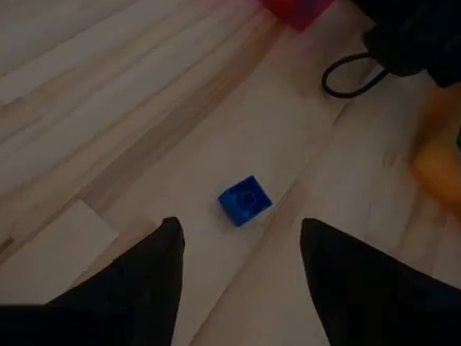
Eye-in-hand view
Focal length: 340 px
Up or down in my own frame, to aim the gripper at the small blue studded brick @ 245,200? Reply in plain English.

In gripper coordinates, the vertical direction toward the small blue studded brick @ 245,200 is down.

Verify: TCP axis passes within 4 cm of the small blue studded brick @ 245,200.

Nope

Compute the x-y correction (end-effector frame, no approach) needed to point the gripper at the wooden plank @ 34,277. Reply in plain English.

In the plane at right angles to the fingers, the tool must move to align with the wooden plank @ 34,277 by 13.3 cm left and 8.8 cm down.

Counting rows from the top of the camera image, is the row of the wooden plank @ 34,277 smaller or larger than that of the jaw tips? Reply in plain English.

The row number is larger for the wooden plank @ 34,277.

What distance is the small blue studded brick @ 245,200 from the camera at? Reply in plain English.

Relative to the camera, the small blue studded brick @ 245,200 sits at a depth of 29.9 cm.

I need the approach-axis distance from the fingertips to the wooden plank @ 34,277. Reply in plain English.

The remaining forward travel before the fingers are even with the wooden plank @ 34,277 is 9.7 cm.

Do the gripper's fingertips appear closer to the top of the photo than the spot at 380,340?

Yep.

